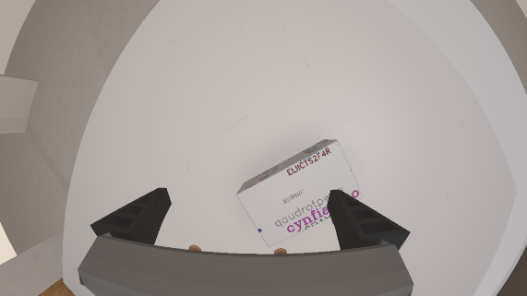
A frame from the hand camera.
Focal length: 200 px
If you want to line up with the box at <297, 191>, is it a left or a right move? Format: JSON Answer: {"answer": "right"}
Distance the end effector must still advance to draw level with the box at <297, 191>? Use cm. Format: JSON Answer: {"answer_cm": 4.1}
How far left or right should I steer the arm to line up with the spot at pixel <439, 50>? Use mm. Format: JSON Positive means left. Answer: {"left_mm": -271}
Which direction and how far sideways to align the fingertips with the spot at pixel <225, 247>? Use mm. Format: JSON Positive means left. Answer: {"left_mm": 37}
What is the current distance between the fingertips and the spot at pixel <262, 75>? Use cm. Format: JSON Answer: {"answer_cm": 14.7}
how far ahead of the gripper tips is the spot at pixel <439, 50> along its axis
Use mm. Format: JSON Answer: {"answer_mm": 149}
